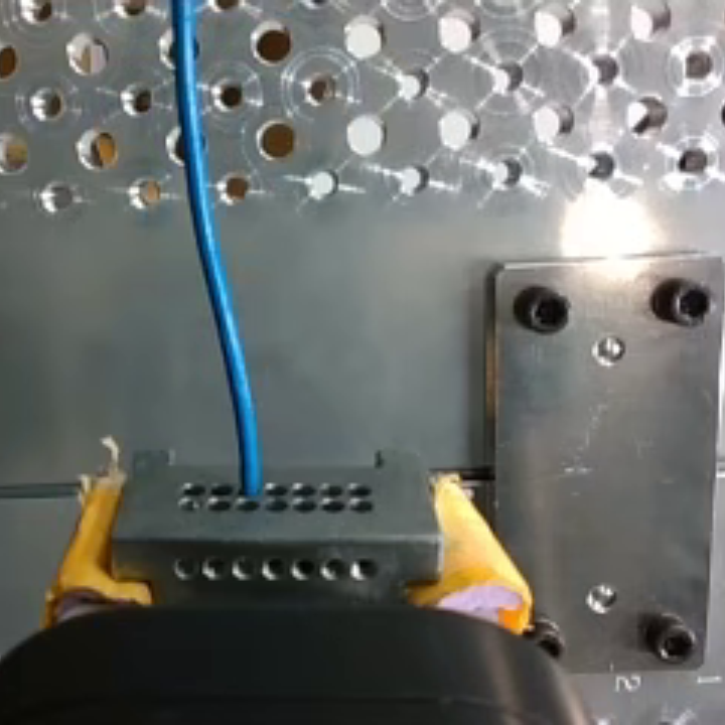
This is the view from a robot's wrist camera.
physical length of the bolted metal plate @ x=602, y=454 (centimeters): 10
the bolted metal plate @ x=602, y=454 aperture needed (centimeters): 5
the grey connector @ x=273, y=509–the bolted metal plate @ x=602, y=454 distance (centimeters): 12
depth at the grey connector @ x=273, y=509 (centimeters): 12
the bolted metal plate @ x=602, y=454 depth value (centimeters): 21
